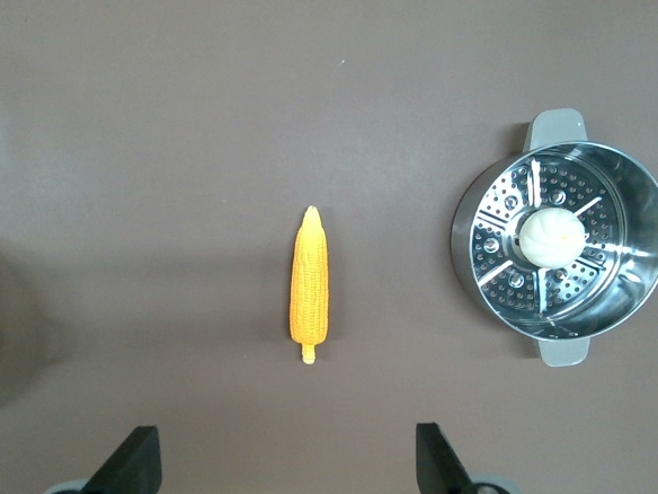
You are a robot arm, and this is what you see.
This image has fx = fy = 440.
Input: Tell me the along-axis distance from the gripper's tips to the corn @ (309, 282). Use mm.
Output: Roughly 384 mm.
